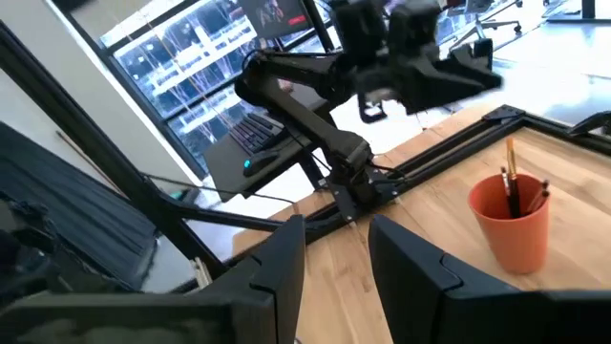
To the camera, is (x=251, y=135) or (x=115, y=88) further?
(x=115, y=88)

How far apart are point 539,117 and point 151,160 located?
11.704 ft

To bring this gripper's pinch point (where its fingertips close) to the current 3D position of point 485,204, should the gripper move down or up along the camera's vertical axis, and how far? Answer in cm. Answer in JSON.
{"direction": "down", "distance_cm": 2.7}

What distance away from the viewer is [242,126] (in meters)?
1.357

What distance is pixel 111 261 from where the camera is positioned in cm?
249.5

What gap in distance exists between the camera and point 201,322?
0.035 m

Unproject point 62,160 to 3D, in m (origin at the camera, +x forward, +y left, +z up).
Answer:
(2.732, 2.226, 0.101)

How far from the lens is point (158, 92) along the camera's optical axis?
3.367 metres

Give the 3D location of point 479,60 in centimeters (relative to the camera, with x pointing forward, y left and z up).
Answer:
(36.7, -20.0, 13.2)

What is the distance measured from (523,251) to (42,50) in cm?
380.1

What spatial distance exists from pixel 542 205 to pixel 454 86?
0.183 meters

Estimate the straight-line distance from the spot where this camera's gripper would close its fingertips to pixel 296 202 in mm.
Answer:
719

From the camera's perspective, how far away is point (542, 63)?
7.917 ft

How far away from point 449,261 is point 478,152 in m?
0.666

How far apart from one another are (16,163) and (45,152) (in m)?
0.363

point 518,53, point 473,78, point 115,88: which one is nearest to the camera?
point 473,78

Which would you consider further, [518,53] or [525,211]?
[518,53]

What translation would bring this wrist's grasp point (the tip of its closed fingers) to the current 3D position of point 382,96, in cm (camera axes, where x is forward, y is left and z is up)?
(22.7, -6.6, 10.0)

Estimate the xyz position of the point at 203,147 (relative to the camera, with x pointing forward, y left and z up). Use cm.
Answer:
(368.6, 128.7, 28.3)

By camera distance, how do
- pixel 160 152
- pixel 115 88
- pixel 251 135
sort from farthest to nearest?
pixel 160 152 > pixel 115 88 > pixel 251 135

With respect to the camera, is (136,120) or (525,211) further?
(136,120)

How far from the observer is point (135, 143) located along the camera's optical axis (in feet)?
10.809

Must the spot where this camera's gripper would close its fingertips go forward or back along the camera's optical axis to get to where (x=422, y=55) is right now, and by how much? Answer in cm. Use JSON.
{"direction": "forward", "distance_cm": 22.3}

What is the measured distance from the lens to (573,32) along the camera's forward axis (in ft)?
8.467

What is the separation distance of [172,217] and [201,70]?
3.158 meters

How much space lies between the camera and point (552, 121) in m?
0.594

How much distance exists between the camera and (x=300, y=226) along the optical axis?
0.092 metres
